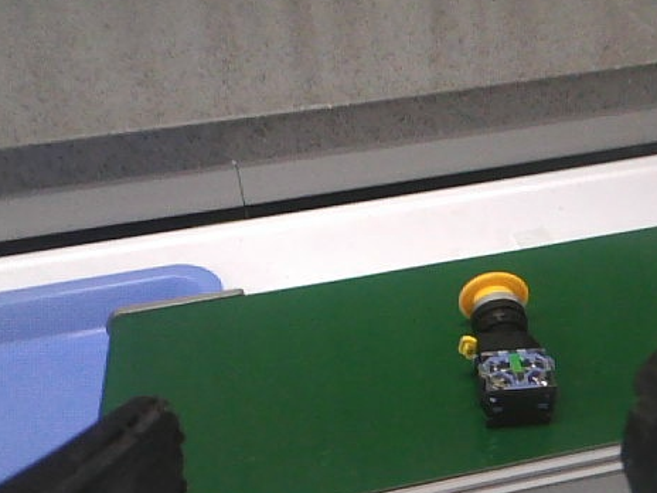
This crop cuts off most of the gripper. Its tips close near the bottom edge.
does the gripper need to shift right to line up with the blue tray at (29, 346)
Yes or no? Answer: no
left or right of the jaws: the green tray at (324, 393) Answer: Left.
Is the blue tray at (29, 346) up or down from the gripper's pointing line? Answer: Down.
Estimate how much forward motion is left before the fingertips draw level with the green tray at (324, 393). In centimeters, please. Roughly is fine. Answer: Approx. 22 cm.
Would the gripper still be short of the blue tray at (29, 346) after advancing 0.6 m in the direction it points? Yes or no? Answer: no
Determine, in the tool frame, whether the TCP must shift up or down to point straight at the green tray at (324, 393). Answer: Down.
